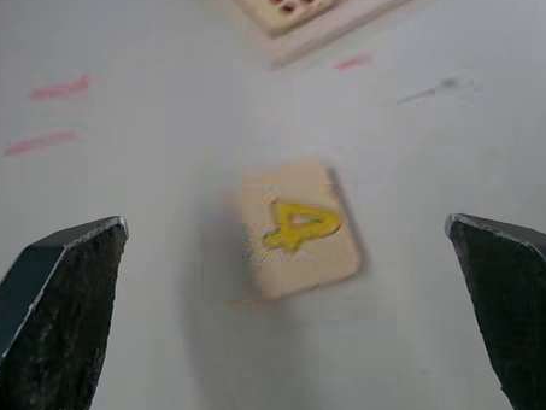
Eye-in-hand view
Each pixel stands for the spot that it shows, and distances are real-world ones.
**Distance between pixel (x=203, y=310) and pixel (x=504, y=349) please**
About 6.6 centimeters

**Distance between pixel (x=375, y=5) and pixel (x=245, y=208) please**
About 9.3 centimeters

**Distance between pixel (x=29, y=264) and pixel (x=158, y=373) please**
About 5.3 centimeters

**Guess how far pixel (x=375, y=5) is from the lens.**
About 16.8 centimeters

